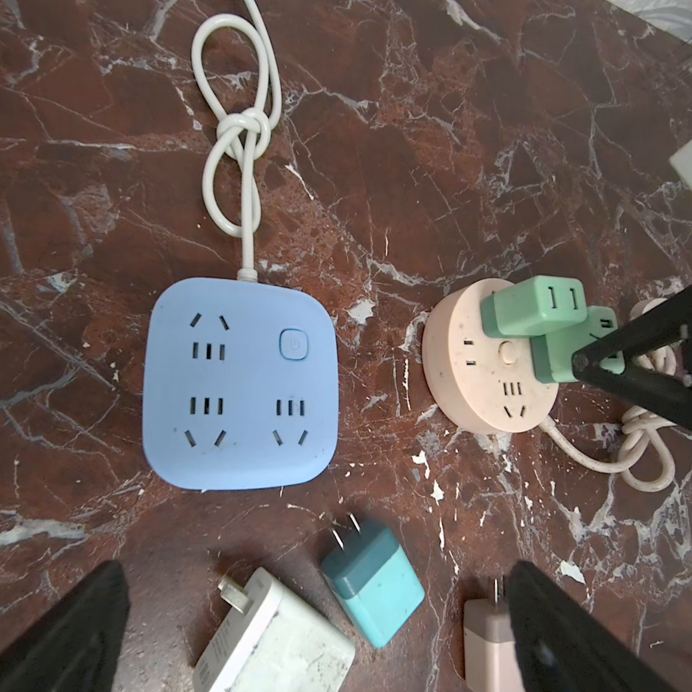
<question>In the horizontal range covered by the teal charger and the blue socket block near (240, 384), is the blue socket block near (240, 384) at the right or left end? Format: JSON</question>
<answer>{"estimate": "left"}</answer>
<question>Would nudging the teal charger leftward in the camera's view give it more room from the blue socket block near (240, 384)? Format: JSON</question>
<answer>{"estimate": "no"}</answer>
